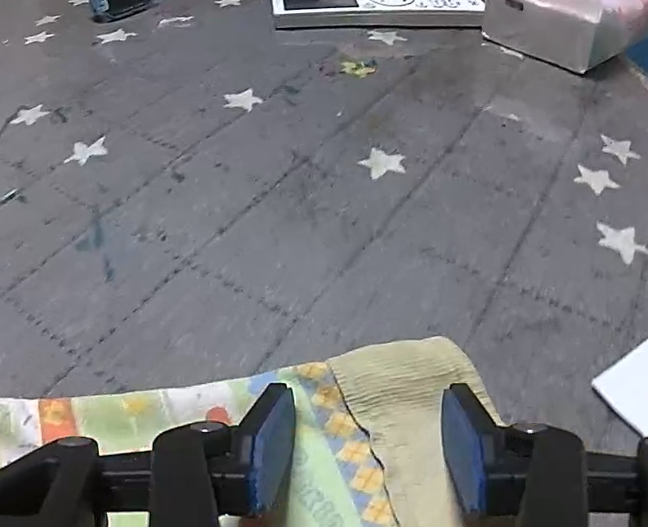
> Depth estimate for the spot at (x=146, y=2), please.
45 centimetres or so.
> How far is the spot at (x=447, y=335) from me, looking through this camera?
I'd estimate 20 centimetres.
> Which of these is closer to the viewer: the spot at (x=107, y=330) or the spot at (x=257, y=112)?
The spot at (x=107, y=330) is nearer.
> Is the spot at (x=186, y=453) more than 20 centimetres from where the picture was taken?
No.
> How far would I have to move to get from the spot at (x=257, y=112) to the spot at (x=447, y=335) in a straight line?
I'd say 17 centimetres.
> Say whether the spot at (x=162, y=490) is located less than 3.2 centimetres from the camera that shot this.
No.
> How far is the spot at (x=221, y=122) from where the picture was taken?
30 centimetres.
